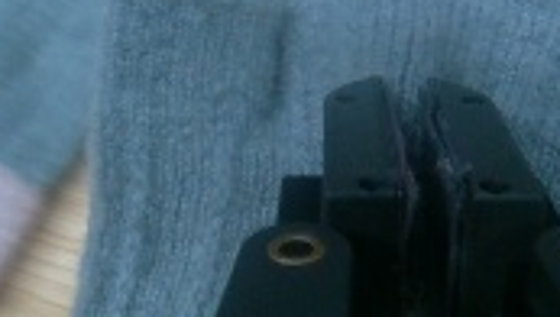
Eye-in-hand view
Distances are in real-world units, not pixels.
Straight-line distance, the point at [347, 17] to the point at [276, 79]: 0.6 inches.
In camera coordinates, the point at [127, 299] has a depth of 4.6 inches.
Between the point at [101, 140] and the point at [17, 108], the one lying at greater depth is the point at [17, 108].
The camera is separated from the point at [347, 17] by 4.5 inches.
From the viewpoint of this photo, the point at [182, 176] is 4.6 inches away.
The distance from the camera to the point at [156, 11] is 4.4 inches.
